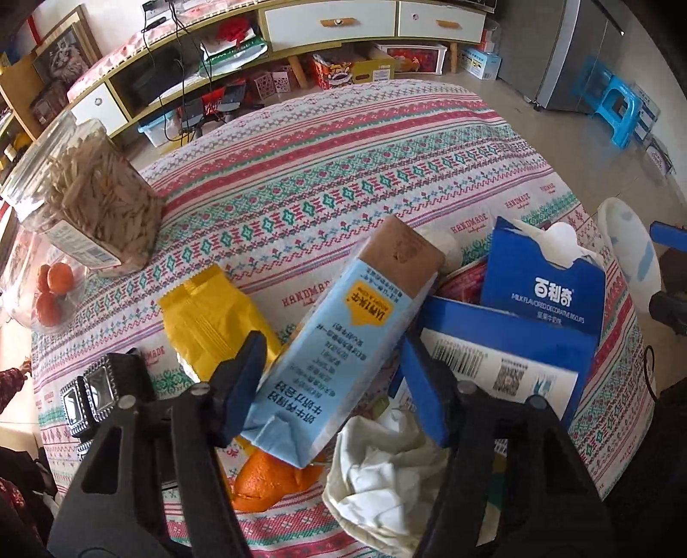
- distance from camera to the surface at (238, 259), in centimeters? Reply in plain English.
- In this image, the depth of the surface at (238, 259) is roughly 19 centimeters.
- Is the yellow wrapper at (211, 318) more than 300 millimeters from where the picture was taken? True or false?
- False
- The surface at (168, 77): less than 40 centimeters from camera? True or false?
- False
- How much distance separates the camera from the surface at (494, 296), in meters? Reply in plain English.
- In this image, the depth of the surface at (494, 296) is roughly 0.11 meters.
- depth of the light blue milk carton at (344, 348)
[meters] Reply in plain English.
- The light blue milk carton at (344, 348) sits 0.10 meters from the camera.
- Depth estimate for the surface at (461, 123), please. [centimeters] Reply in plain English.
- Relative to the camera, the surface at (461, 123) sits at a depth of 25 centimeters.
